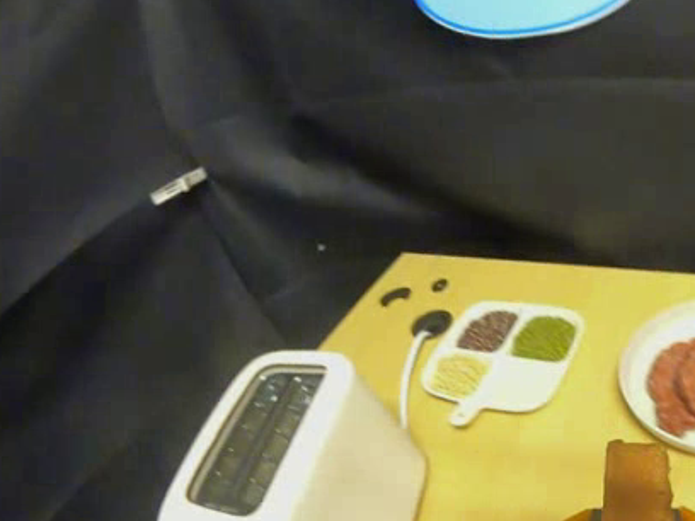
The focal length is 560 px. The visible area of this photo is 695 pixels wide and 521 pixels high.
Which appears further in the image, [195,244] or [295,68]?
[195,244]

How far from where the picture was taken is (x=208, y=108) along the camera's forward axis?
940 millimetres

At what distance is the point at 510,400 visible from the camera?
521mm

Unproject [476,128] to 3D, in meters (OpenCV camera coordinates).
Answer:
(0.152, -0.191, 0.683)

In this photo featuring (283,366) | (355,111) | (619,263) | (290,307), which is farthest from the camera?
(290,307)

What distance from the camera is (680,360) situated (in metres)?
0.449

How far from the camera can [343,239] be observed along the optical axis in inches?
39.13

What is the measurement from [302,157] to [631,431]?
0.695 m

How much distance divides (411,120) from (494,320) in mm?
328

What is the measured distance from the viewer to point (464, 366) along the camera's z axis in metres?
0.585

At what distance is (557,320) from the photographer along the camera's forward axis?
0.582m

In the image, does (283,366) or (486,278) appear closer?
(283,366)

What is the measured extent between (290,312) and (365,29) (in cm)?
63.1

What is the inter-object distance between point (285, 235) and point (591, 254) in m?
0.576

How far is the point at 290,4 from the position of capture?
73.4cm

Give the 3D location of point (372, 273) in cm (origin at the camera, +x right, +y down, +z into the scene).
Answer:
(4.4, 2.6, 100.6)

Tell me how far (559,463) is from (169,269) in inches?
30.72

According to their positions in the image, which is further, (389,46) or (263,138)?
(263,138)

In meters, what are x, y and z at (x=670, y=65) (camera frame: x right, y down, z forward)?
(0.306, -0.244, 0.477)

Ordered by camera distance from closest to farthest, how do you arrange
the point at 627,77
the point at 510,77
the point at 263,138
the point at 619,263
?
the point at 627,77 < the point at 510,77 < the point at 619,263 < the point at 263,138

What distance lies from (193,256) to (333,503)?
738mm

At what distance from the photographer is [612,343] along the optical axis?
537mm

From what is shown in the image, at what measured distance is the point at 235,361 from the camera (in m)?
1.072
